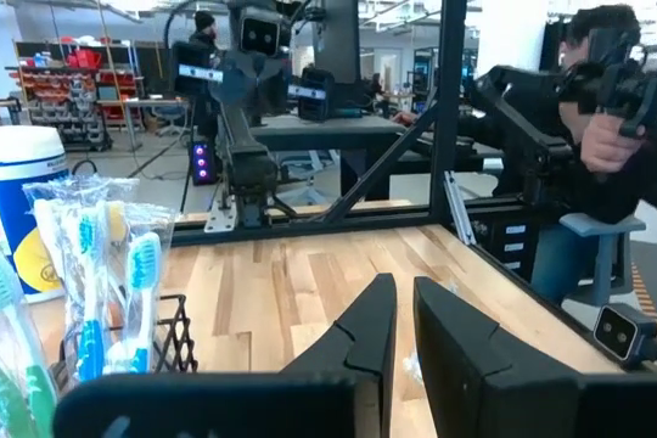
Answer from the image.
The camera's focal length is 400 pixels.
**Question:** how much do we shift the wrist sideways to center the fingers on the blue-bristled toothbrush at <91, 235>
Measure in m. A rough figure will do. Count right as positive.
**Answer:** -0.17

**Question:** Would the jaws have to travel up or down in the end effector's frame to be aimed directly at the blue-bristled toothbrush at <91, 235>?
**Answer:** down

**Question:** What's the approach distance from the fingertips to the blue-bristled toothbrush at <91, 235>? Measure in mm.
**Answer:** 110

